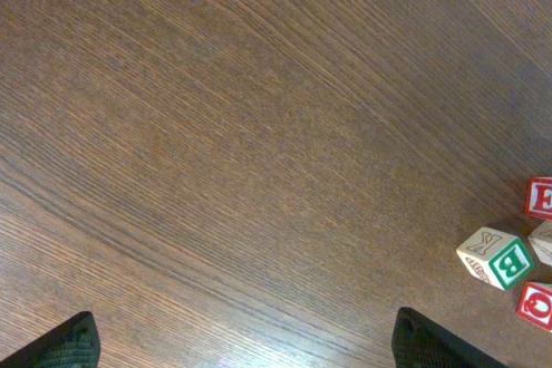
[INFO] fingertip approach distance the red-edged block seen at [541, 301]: 15.0 cm
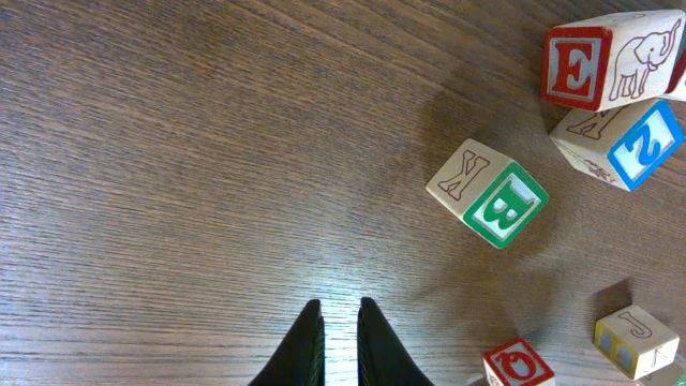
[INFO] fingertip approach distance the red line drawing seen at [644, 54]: 6.1 cm
